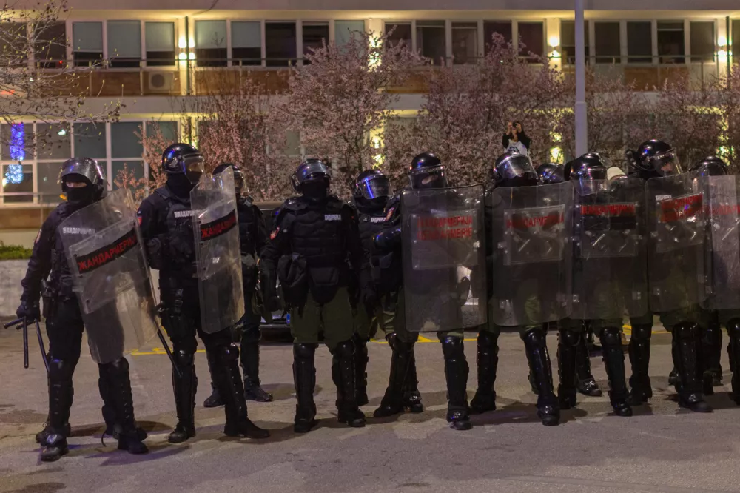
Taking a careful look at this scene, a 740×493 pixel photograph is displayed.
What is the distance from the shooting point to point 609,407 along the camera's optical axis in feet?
25.8

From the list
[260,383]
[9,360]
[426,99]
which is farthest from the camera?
[426,99]

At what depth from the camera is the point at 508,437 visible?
22.6 feet

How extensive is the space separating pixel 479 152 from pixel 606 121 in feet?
16.2

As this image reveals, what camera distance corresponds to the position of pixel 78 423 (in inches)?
312

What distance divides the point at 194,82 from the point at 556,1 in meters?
10.5

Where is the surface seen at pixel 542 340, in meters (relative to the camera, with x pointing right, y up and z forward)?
(1.31, -0.72, 7.48)

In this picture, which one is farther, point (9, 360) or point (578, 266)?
point (9, 360)

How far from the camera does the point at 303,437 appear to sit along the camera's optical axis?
23.2ft

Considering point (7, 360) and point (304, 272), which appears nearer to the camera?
point (304, 272)

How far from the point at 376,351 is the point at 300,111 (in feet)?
32.6

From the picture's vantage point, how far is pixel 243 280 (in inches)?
322

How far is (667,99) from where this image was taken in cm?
2488

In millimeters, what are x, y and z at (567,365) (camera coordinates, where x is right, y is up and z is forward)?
(1584, -954, 7883)

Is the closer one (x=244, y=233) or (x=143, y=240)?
(x=143, y=240)

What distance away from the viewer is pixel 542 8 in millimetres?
27938

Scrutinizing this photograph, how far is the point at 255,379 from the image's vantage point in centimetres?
892

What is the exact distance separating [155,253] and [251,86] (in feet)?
59.0

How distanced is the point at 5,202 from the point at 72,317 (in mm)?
20528

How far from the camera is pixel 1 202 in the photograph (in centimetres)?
2573

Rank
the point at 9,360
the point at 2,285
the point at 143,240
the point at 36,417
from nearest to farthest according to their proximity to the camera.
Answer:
the point at 143,240, the point at 36,417, the point at 9,360, the point at 2,285

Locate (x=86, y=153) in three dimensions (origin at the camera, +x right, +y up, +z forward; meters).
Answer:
(-7.75, 2.54, 26.80)

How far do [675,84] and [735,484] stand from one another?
23119 millimetres
